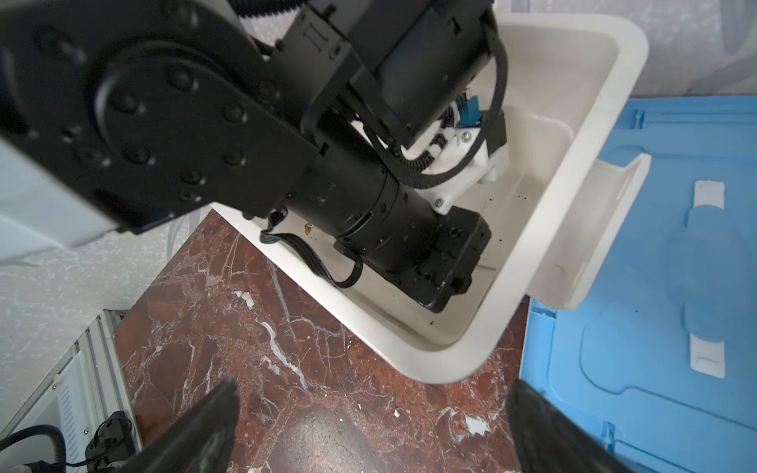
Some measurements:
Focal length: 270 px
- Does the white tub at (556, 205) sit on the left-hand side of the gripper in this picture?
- nope
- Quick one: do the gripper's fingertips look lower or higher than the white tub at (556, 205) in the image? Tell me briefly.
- The gripper's fingertips are lower in the image.
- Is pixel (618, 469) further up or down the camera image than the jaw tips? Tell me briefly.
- Pixel (618, 469) is further down in the camera image.
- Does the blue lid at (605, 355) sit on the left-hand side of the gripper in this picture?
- nope
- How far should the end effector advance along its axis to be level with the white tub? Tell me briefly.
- Close to 64 millimeters.
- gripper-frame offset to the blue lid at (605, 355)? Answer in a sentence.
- The fingertips will meet the blue lid at (605, 355) after a gripper-frame move of 210 millimeters to the right, 103 millimeters down and 101 millimeters forward.
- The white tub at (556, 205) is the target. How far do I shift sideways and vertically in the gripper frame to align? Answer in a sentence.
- Shift 96 millimeters to the right and 41 millimeters up.
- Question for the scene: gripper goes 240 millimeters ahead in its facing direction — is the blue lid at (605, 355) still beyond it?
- nope
